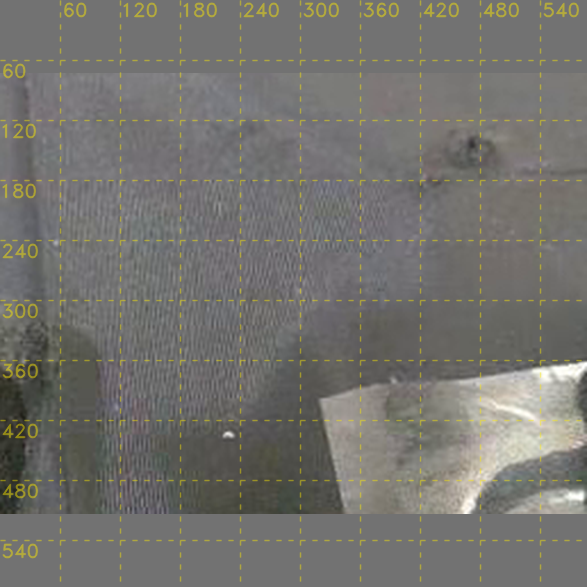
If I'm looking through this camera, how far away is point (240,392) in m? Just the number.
0.11
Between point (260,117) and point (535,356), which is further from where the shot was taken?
point (260,117)
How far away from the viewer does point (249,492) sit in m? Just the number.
0.10
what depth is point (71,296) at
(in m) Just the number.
0.12
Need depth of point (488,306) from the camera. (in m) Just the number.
0.11
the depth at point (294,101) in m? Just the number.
0.13
